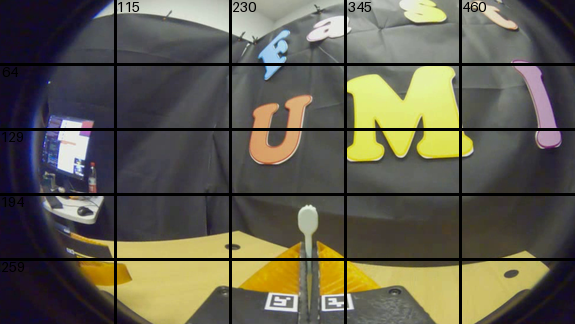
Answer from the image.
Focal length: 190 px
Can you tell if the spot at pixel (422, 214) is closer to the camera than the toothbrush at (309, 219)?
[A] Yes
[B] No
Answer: [B] No
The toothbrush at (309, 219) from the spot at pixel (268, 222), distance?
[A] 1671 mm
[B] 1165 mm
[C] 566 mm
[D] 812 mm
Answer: [C] 566 mm
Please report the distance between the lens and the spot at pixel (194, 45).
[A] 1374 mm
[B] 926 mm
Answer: [B] 926 mm
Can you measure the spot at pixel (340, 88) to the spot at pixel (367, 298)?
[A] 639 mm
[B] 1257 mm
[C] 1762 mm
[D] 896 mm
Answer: [A] 639 mm
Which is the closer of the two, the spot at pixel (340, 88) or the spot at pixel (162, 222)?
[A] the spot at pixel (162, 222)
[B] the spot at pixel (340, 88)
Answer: [B] the spot at pixel (340, 88)
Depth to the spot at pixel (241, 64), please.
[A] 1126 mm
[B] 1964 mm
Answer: [A] 1126 mm
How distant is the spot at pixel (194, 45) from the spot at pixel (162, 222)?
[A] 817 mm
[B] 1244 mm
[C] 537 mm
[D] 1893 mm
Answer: [B] 1244 mm
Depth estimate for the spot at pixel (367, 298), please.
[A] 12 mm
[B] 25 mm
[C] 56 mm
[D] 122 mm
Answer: [C] 56 mm
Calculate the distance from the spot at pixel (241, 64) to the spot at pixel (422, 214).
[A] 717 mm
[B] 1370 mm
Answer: [B] 1370 mm
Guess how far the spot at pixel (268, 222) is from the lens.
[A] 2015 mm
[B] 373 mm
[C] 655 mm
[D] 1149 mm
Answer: [C] 655 mm
